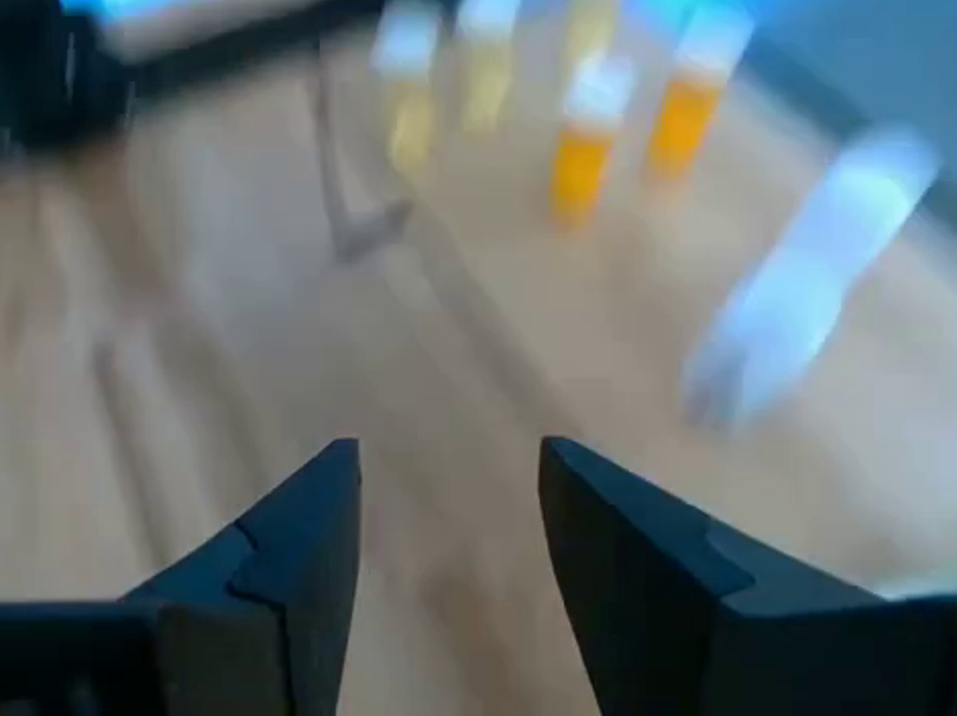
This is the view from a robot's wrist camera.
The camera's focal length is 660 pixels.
[INFO] the white cap seen at (599, 92) up/down offset (gripper frame) (centimetres; positive means down): -6
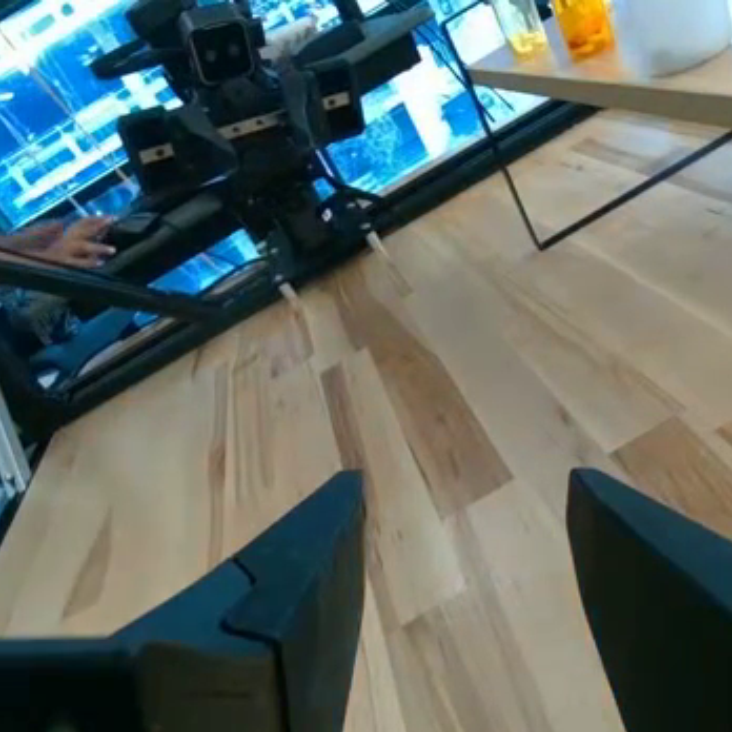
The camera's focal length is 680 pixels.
[INFO] the bottle seen at (522, 41) up/down offset (gripper frame) (centimetres; positive means down): -10
